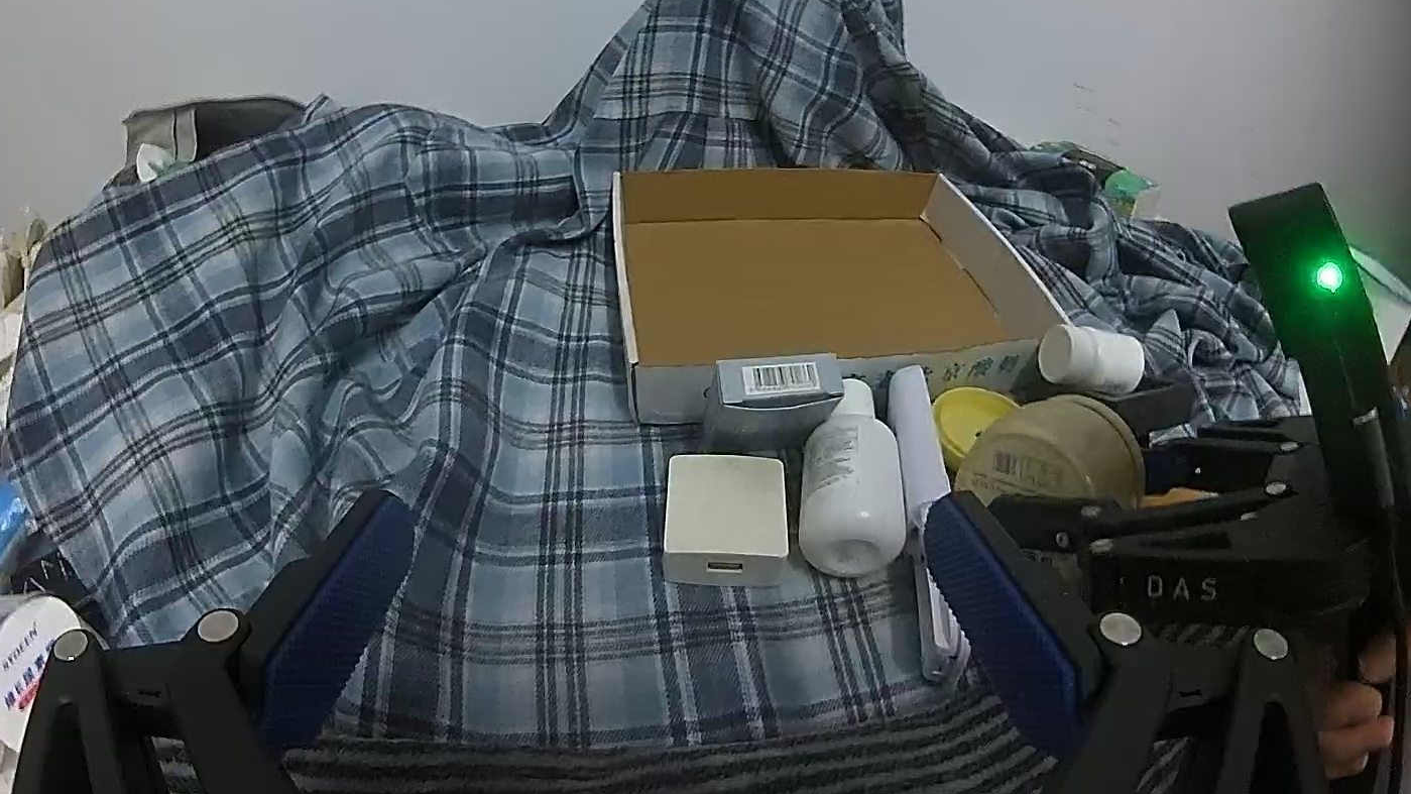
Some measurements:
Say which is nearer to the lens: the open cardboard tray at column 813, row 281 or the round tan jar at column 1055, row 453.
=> The round tan jar is closer to the camera.
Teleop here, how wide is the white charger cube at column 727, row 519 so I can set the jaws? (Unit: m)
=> 0.04 m wide.
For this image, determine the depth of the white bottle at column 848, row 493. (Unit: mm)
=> 204 mm.
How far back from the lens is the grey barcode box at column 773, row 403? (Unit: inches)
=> Depth: 9 in.
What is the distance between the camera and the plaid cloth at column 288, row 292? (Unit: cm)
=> 30 cm from the camera.
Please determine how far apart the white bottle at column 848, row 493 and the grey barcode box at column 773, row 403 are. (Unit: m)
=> That's roughly 0.04 m.
